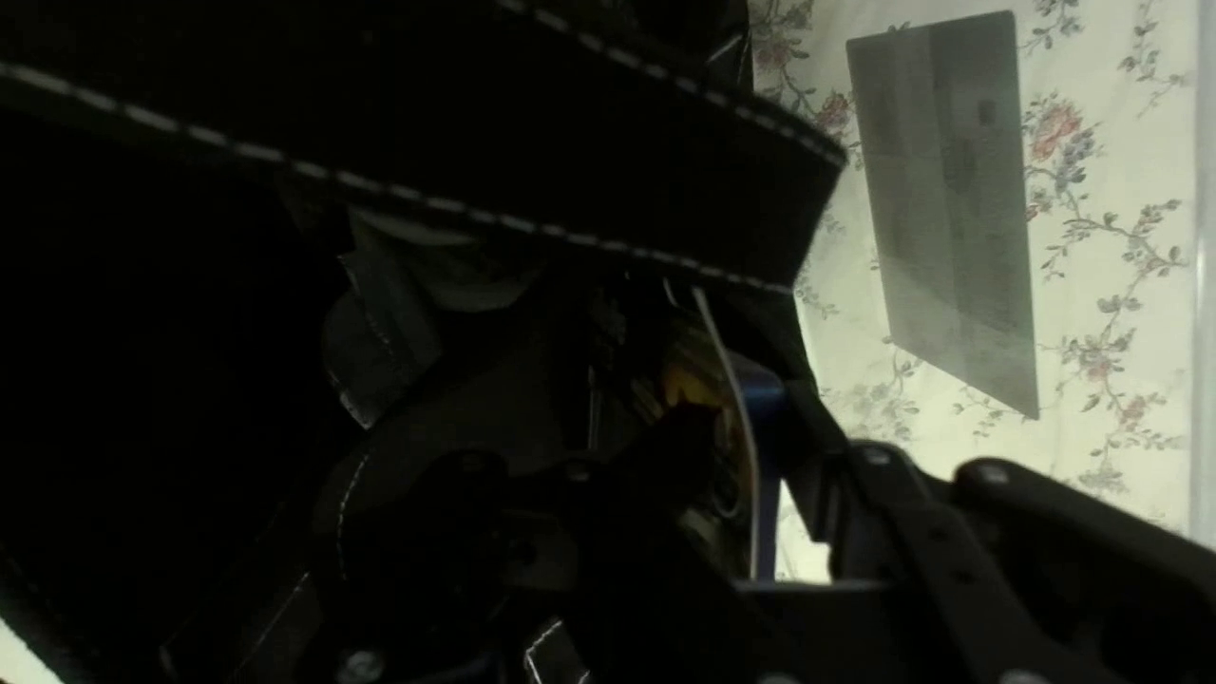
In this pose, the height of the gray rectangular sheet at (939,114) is 7.6 inches.
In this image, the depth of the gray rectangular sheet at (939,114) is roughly 10.4 inches.
